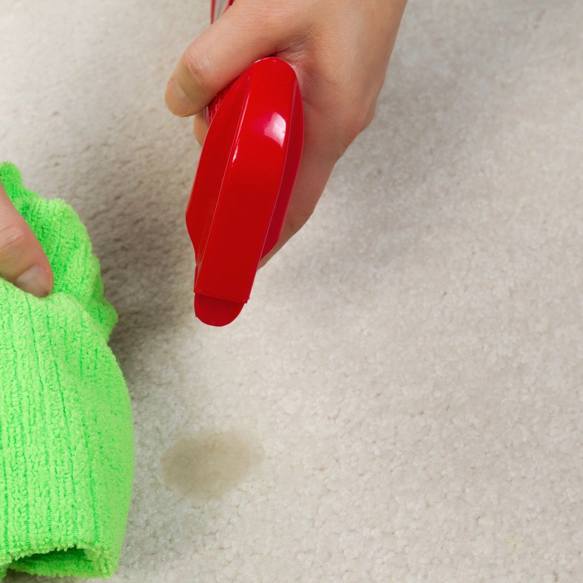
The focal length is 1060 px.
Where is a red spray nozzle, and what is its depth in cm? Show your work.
Pixel: (243, 185)
Endpoints: (211, 324), (272, 57)
Size in pixels = √((272 - 211)² + (324 - 57)²) = 274 px
Physical size ≈ 9.5 cm
Depth = focal length × physical size / size in pixels = 1060 × 9.5 / 274 = 36.8 cm
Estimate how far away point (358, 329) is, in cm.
45.8
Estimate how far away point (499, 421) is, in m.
0.439
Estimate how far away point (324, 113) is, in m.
0.405
